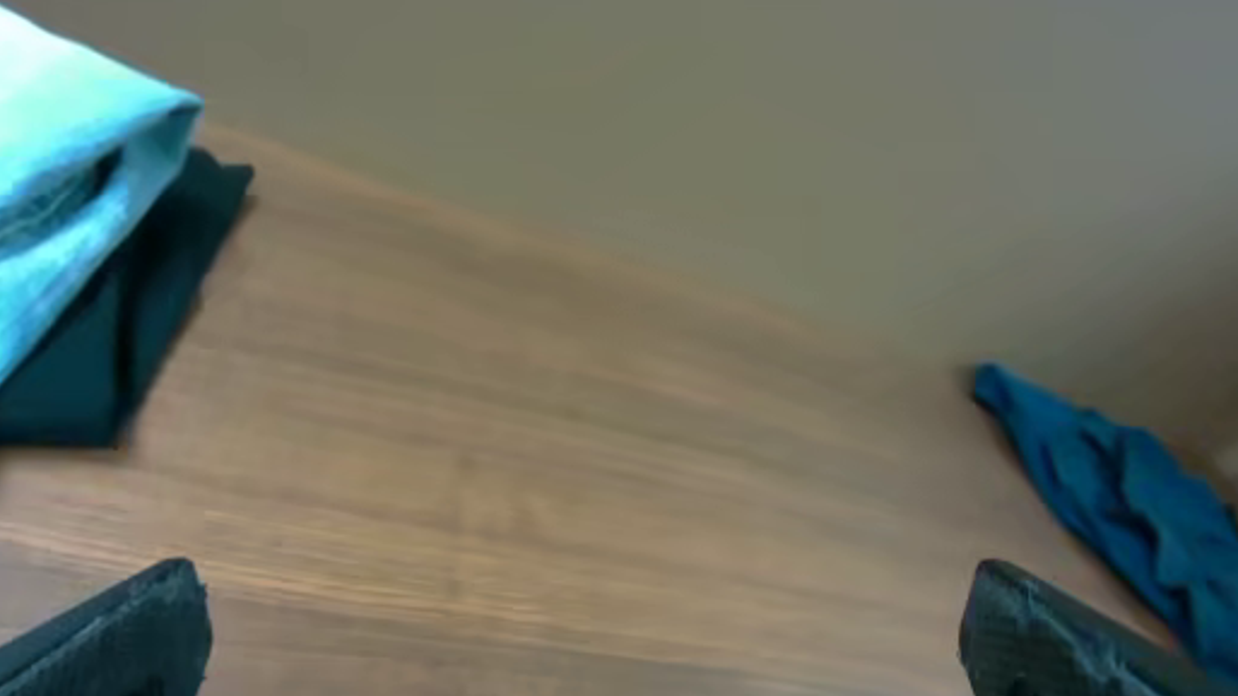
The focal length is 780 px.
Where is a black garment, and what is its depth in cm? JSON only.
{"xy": [68, 400], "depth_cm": 29.8}
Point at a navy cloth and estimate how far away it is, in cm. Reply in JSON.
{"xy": [1138, 509], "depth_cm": 62.5}
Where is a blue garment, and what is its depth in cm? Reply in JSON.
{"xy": [3, 143], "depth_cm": 32.6}
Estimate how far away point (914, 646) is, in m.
0.432
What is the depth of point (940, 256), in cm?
71.5
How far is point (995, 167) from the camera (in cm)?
66.4
